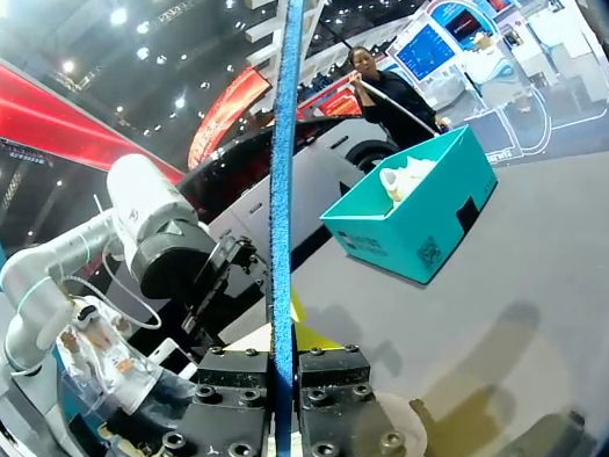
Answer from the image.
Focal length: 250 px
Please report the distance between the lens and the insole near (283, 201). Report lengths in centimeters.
9.0

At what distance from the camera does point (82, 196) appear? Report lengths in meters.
4.346

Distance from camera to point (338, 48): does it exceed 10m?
No

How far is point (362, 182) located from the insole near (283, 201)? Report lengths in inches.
26.4

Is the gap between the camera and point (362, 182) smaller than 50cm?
No

